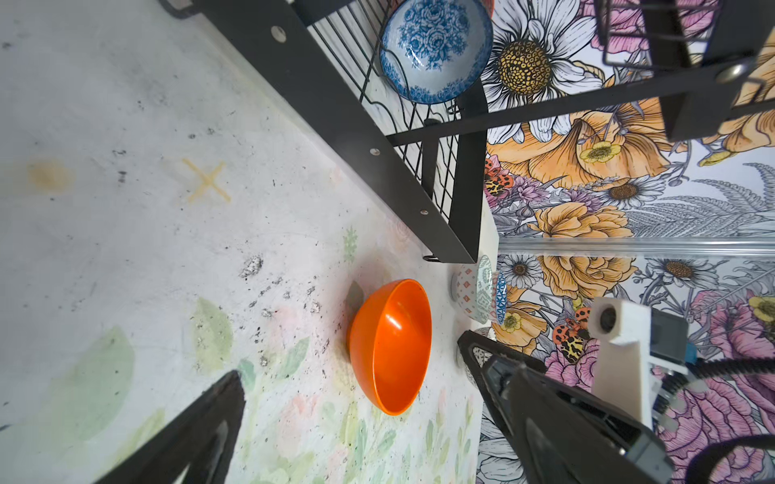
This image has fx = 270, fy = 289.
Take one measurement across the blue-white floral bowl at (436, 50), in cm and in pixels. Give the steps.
Real span ~ 12.0 cm
Edge pixels: (380, 52), (490, 52)
Apparent span = 490 - 380 = 110 px
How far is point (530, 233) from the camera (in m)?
0.88
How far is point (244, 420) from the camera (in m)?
0.18
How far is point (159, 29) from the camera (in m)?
0.15
